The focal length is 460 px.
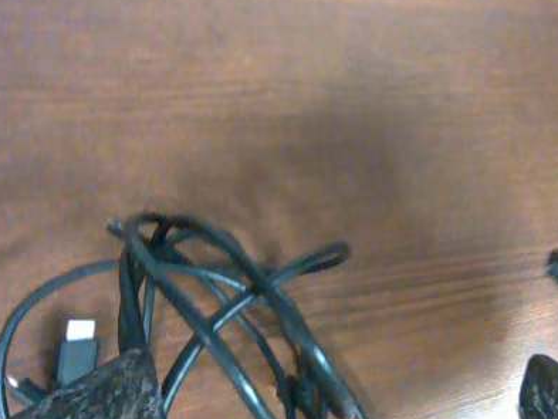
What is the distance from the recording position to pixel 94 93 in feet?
1.07

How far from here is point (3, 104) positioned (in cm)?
31.3

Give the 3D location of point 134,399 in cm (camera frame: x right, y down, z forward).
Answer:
(-2.6, 3.5, 8.9)

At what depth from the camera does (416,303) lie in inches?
12.85

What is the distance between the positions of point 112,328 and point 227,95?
175mm

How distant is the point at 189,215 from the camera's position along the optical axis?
0.31 metres

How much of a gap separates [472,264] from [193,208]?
0.701ft

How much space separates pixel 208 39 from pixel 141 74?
0.190ft

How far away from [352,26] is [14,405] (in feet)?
1.17

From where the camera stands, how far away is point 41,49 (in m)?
0.33

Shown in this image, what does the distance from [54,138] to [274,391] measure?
210mm

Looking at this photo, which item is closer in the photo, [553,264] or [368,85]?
[553,264]

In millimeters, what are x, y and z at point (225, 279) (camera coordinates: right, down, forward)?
(-31, 42, 284)

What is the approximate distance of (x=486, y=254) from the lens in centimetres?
35.1

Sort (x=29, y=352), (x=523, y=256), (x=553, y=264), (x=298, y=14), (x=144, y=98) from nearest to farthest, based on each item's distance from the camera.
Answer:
1. (x=553, y=264)
2. (x=29, y=352)
3. (x=144, y=98)
4. (x=523, y=256)
5. (x=298, y=14)

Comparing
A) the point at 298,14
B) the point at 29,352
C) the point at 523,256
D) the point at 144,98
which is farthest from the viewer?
the point at 298,14

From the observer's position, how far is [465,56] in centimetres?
41.4

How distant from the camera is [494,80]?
41.3 centimetres

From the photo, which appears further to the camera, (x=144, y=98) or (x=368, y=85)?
(x=368, y=85)

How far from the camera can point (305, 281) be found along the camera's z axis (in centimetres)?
31.5

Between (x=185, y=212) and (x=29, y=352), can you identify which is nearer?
(x=29, y=352)

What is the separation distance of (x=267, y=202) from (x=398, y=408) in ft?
0.55

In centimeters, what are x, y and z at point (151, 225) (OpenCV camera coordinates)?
(-7.9, 1.0, 30.5)
